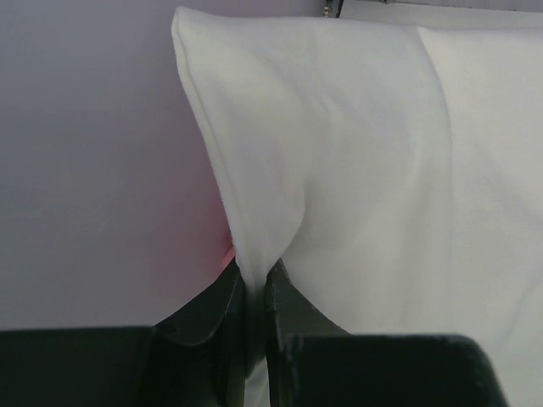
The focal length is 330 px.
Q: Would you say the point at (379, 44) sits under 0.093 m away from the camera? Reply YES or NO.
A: NO
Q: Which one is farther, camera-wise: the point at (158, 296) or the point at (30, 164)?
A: point at (158, 296)
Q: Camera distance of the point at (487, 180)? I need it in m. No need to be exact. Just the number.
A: 0.20
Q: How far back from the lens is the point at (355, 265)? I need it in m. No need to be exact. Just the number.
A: 0.18
